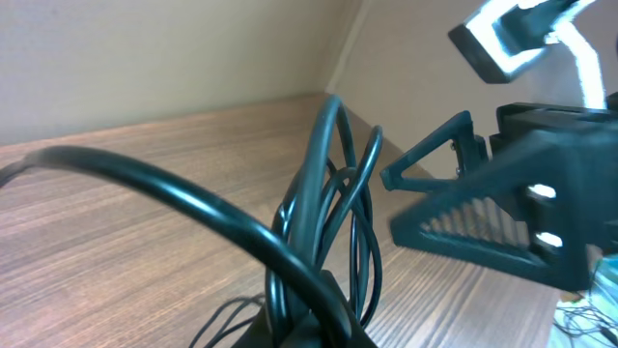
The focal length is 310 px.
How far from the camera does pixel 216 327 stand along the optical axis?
402mm

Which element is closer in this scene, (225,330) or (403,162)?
(403,162)

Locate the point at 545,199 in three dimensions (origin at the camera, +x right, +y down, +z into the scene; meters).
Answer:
(0.097, 0.010, 0.128)

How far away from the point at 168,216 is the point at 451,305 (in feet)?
1.669

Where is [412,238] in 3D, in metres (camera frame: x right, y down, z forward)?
(0.050, 0.031, 0.152)

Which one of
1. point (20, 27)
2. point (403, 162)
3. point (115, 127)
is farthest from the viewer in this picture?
point (115, 127)

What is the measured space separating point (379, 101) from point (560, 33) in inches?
30.27

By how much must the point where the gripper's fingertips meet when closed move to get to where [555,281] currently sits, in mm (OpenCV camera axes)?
(104, 11, 35)

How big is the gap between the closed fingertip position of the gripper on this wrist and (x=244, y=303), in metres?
0.381

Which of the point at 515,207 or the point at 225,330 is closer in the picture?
the point at 515,207

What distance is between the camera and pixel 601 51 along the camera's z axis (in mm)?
567

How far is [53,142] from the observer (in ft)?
1.724

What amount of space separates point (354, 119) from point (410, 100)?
0.174 meters

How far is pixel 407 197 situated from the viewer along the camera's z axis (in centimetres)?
74.0

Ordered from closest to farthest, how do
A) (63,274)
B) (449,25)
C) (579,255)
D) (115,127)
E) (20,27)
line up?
(579,255) → (63,274) → (20,27) → (115,127) → (449,25)

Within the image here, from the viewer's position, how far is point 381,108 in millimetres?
904

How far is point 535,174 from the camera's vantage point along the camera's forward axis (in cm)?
12.5

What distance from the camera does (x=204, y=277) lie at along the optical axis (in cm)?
44.3

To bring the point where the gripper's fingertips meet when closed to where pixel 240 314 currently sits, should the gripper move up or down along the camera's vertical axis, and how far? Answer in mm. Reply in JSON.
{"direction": "down", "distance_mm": 157}

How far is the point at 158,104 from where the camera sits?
64.6cm

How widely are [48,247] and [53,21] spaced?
318 millimetres

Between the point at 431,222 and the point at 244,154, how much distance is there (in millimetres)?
556

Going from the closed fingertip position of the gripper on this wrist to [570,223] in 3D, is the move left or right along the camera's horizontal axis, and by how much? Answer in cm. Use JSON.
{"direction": "right", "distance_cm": 10.5}

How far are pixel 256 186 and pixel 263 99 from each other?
32.8 cm

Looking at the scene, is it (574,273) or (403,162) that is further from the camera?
(403,162)

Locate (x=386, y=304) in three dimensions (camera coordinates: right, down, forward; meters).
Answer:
(0.126, 0.213, 0.510)

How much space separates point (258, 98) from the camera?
32.65 inches
